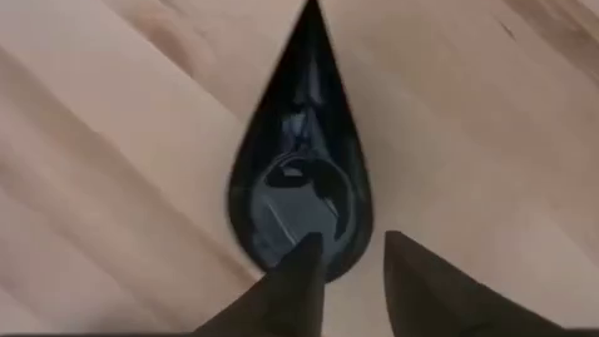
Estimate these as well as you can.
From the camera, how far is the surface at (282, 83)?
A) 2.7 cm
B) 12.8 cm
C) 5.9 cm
B
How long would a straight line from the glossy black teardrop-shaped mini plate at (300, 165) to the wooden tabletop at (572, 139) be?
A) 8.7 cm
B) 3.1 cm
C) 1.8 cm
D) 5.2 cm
A
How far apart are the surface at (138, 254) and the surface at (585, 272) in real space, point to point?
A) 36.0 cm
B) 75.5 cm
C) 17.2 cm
C
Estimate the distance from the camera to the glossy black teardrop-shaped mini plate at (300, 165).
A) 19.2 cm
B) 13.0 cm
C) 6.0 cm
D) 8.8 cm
B
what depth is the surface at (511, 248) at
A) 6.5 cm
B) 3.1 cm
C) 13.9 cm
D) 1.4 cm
C
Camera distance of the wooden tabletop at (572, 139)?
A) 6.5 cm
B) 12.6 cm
B
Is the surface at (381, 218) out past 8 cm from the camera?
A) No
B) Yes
B
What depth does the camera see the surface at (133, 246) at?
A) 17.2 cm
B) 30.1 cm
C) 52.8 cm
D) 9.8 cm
A
